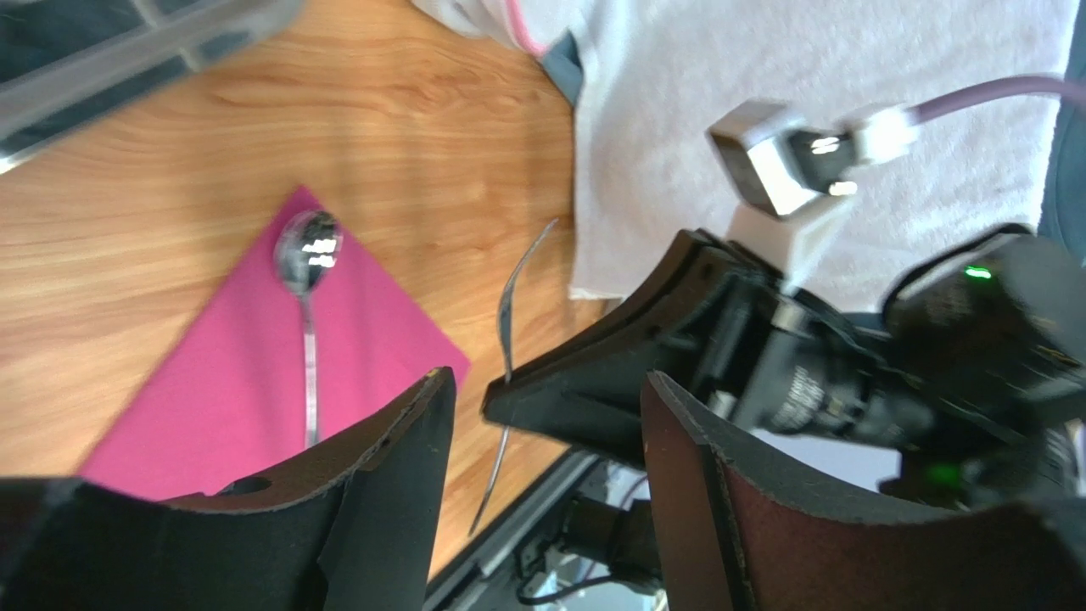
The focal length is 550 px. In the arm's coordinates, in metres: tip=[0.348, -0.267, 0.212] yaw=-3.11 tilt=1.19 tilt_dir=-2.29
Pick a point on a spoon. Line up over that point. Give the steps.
Spoon: pixel (310, 238)
Going straight down, the gripper lands at: (174, 320)
Offset right in the image ~ 0.057 m
Offset up in the image ~ 0.037 m
Image right, in the arm's axes = (cos(yaw), sin(yaw)) = (cos(-3.11), sin(-3.11)) = (-1.000, -0.032)
Image up, in the arm's axes = (-sin(yaw), cos(yaw)) = (0.032, -1.000)
Move = offset right * image right + offset up * image up = 0.057 * (-1.000, -0.032) + 0.037 * (0.032, -1.000) = (-0.056, -0.039) m
Target = tip + move = (0.348, -0.267) + (-0.056, -0.039) = (0.292, -0.306) m
Length of the move = sqrt((-0.056)**2 + (-0.039)**2) = 0.068 m
Lined up already (within 0.02 m)? 0.068 >= 0.02, so no
